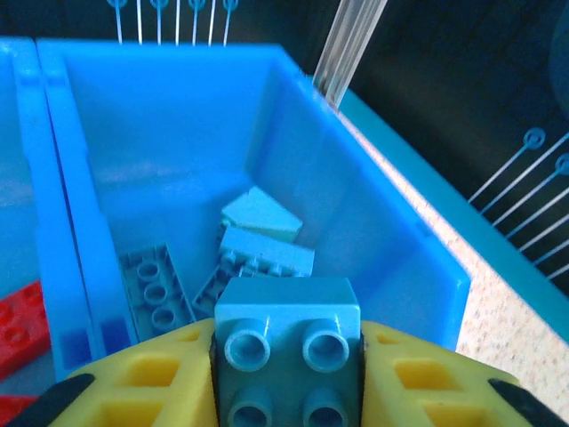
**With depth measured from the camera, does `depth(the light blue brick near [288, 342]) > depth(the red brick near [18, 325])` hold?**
no

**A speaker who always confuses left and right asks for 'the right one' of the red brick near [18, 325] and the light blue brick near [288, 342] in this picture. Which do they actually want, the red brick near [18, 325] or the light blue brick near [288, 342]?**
the red brick

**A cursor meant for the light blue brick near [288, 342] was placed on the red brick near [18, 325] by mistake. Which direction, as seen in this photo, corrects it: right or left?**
right

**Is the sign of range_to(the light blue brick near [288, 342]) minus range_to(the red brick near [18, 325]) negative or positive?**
negative

